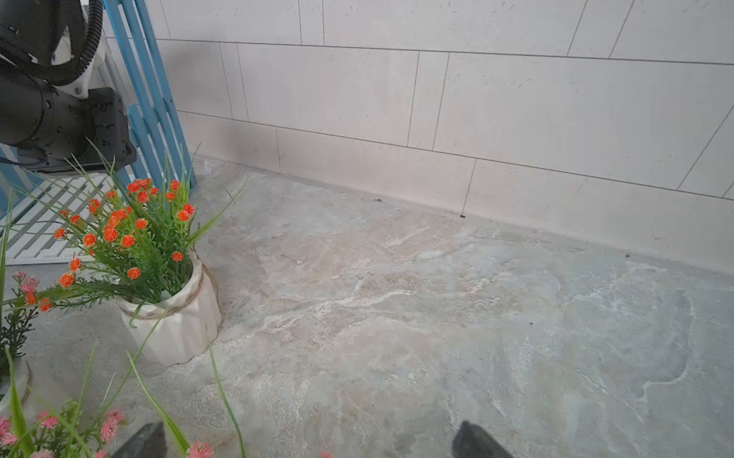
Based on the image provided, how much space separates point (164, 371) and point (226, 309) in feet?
0.287

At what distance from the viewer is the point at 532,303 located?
1.348ft

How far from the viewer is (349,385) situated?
0.319 metres

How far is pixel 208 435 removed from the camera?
0.274 meters

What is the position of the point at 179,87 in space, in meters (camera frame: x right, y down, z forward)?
(-0.368, -0.258, 0.624)

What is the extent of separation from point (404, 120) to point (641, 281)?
0.337 metres

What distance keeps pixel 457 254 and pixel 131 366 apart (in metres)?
0.399

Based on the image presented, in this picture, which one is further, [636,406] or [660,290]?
[660,290]

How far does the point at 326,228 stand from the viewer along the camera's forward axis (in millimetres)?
497

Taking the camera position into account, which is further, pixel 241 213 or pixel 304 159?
pixel 304 159

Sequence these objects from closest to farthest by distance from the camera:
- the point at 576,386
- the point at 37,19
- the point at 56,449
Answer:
the point at 56,449 → the point at 37,19 → the point at 576,386

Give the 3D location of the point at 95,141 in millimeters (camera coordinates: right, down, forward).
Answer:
(-260, -79, 290)

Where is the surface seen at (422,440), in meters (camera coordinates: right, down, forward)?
(0.045, 0.165, 0.290)

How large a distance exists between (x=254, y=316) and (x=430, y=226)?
275 mm

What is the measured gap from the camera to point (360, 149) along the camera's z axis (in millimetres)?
565

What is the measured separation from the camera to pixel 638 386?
344mm

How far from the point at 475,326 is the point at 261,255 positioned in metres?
0.271

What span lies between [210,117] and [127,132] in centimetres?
35.1

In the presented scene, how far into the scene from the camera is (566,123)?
46.0 cm

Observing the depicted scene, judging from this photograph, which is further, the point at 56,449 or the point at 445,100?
the point at 445,100

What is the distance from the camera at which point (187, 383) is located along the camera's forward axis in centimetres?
30.7

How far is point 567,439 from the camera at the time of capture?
0.993ft

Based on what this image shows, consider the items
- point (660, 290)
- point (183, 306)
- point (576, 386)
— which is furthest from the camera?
point (660, 290)
